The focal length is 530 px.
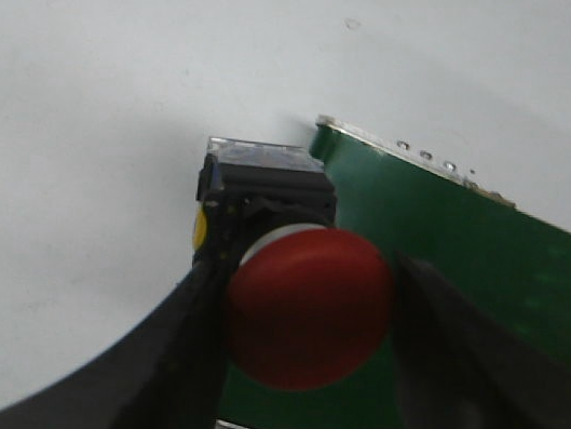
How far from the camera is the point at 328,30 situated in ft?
1.034

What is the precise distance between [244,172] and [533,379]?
0.300 feet

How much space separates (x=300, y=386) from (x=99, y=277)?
219 mm

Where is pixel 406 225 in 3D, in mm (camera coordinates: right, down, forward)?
(60, 5, 262)

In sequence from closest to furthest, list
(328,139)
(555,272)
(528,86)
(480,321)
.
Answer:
(480,321) < (328,139) < (555,272) < (528,86)

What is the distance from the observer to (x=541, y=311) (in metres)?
0.280

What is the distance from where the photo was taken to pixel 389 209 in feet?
0.850

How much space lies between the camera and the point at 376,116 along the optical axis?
0.326m

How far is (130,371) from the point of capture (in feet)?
0.239

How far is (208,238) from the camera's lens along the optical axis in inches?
5.58

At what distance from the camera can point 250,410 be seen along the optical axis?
0.851 feet

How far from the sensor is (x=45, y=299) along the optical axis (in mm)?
306

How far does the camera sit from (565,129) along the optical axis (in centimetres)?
34.9

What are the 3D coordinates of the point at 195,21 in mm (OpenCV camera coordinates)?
(-51, -111, 302)

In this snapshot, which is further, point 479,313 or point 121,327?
point 121,327

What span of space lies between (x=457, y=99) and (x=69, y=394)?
31.4 cm

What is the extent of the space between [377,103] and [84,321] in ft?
0.700

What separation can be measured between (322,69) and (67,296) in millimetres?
196

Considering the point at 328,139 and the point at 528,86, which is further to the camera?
the point at 528,86

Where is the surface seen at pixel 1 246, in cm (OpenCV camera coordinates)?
(-15.3, 1.7, 29.8)

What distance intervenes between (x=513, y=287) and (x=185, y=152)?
0.635 ft

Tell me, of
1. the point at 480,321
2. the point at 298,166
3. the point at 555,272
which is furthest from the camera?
the point at 555,272

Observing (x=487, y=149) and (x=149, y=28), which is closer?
(x=149, y=28)
